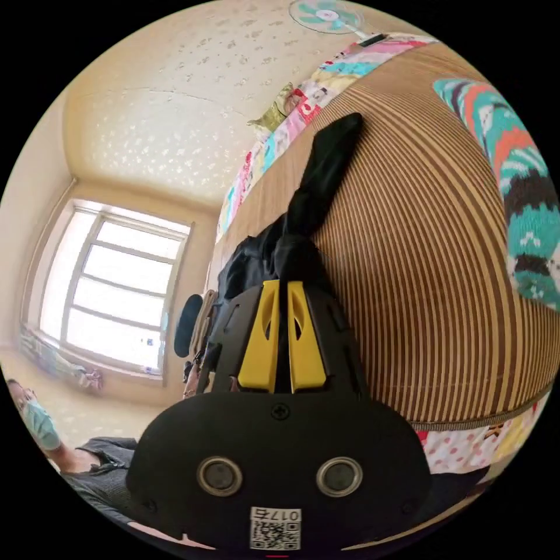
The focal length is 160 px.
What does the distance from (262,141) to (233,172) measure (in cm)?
68.7

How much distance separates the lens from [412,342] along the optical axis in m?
0.155

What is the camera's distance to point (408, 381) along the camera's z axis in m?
0.143

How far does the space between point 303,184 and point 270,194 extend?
32.7 centimetres

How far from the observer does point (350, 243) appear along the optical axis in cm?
27.3

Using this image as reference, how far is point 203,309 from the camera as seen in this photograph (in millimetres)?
1035

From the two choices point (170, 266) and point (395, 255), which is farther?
point (170, 266)

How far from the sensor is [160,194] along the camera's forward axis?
5.895 ft

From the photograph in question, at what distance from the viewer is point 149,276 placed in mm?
1800

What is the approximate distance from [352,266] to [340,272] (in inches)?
1.06

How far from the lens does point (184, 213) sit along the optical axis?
200.5 centimetres

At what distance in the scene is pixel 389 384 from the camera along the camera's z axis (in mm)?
161

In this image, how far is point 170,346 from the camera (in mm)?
1600

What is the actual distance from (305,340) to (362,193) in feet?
1.031

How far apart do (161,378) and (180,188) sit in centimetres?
239.5

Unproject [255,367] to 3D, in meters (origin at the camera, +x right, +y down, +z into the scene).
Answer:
(-0.010, 0.035, 0.065)

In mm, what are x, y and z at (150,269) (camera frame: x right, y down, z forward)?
(-1724, -205, 1824)

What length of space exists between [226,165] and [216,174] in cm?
19.4

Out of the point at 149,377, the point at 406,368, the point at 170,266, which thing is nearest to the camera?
the point at 406,368

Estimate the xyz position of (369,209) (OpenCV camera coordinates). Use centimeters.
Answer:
(16.3, -13.3, 24.7)

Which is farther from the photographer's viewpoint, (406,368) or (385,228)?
(385,228)

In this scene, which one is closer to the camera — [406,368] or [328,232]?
[406,368]

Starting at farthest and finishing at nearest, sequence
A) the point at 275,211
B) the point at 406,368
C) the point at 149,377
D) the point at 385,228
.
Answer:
1. the point at 149,377
2. the point at 275,211
3. the point at 385,228
4. the point at 406,368
